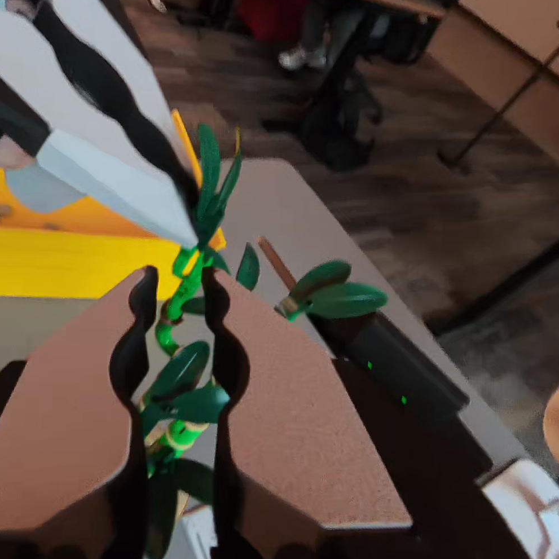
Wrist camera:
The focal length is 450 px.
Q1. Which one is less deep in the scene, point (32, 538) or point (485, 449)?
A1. Point (32, 538)

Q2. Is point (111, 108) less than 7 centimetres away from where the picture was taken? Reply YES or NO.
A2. NO

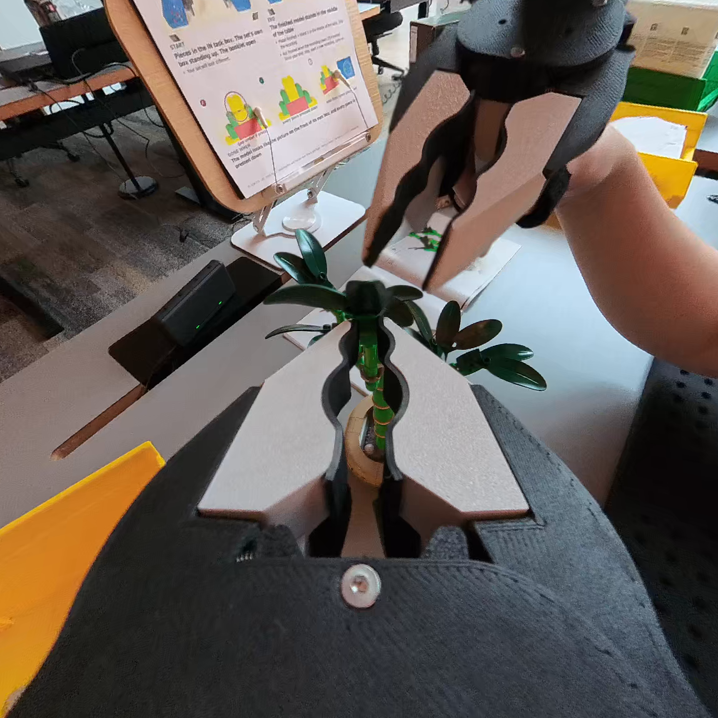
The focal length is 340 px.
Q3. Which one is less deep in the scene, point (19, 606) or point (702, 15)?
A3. Point (19, 606)

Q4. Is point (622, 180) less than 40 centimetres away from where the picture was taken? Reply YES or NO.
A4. YES

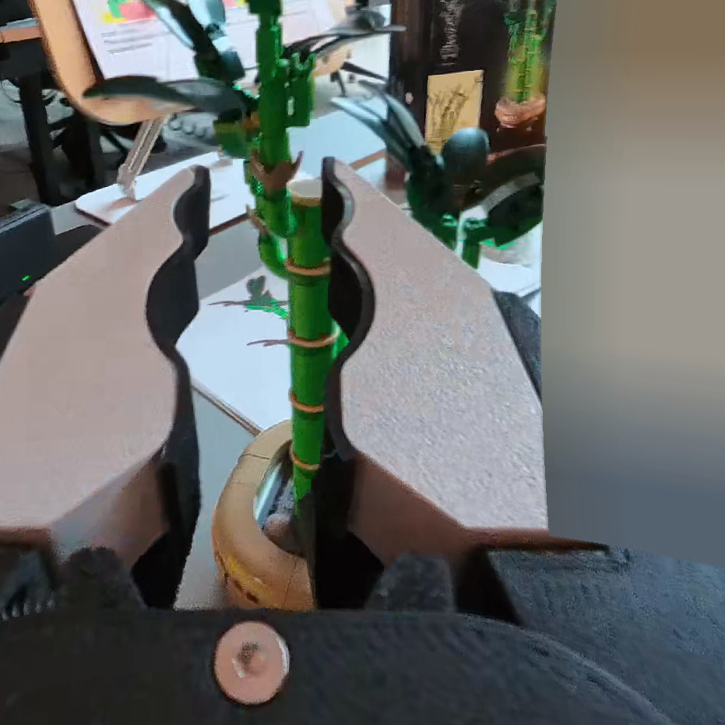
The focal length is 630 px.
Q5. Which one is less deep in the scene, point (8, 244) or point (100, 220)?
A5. Point (8, 244)

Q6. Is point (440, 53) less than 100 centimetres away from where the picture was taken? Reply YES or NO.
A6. YES

